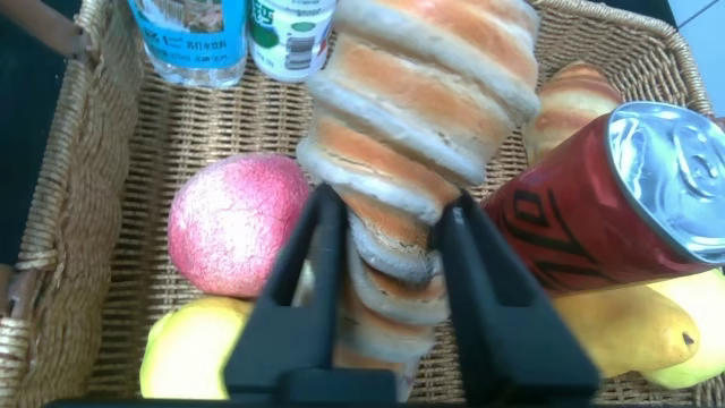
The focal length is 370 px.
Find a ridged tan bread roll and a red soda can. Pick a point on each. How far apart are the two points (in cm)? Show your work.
Ridged tan bread roll: pixel (578, 95), depth ≈ 26.2 cm
Red soda can: pixel (607, 217), depth ≈ 11.2 cm
Gap across the image ≈ 11.6 cm
Depth gap = 26.2 - 11.2 = 15.0 cm
Total distance = √(gap across the image² + depth gap²) = √(11.6² + 15.0²) = 19.0 cm
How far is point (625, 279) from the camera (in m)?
0.123
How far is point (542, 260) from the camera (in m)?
0.140
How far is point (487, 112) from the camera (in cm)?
9.4
